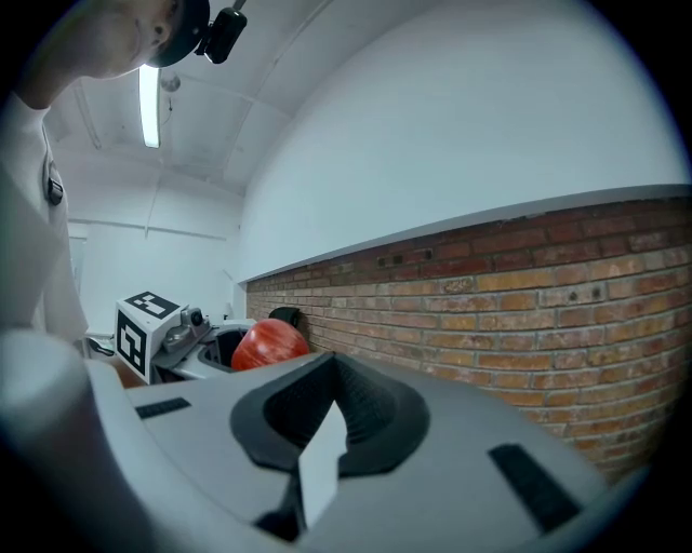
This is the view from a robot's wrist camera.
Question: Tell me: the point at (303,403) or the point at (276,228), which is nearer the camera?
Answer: point at (303,403)

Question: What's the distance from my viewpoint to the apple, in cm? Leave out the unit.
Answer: 13.1

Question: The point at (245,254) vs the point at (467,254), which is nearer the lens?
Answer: point at (467,254)

